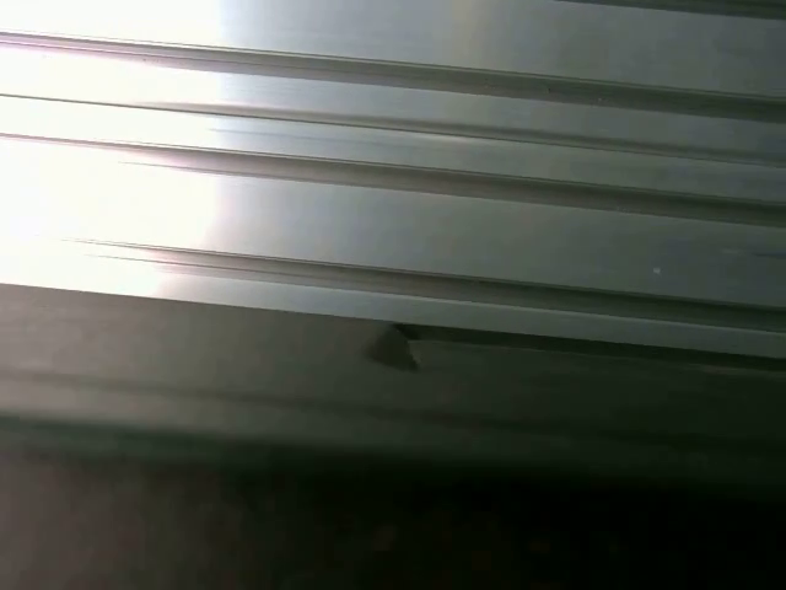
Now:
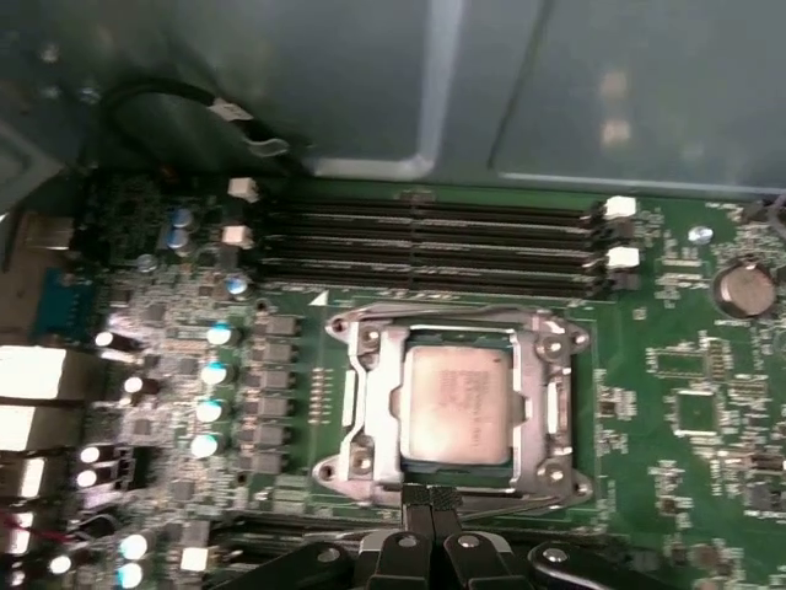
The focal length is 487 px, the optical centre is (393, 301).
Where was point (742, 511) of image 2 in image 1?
out of view
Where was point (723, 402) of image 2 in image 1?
out of view
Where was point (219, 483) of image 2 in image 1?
out of view
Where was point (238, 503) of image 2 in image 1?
out of view
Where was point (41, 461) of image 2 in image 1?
out of view
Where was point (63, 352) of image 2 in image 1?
out of view
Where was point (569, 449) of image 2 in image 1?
out of view
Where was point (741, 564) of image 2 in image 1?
out of view
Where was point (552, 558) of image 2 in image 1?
out of view
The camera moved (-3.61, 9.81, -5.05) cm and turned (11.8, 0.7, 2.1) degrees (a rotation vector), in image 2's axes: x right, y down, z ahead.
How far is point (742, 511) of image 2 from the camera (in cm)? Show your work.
Match in image 1: out of view, so can't triangulate
Depth by eye ≈ 17.7 cm
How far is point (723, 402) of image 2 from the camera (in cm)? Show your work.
Match in image 1: out of view, so can't triangulate
Depth by eye ≈ 18.5 cm
